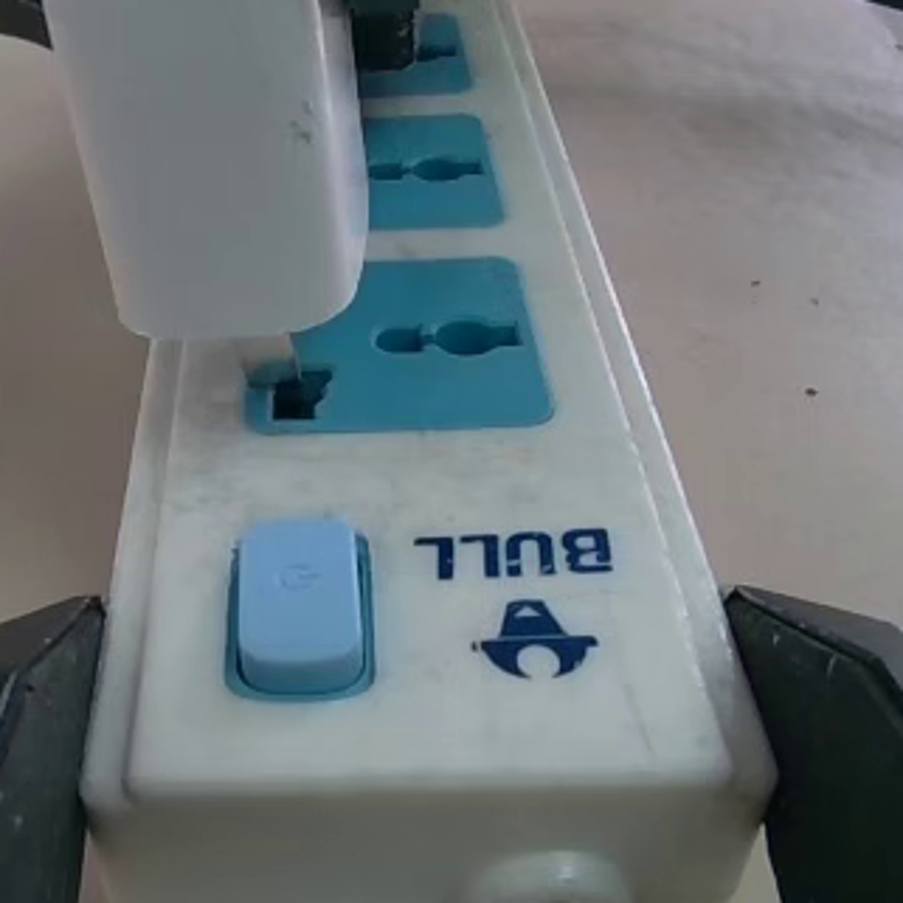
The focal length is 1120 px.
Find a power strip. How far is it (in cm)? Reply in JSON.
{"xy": [547, 744], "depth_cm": 9.0}
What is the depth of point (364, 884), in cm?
9.8
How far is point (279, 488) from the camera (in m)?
0.11
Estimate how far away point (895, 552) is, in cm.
14.5
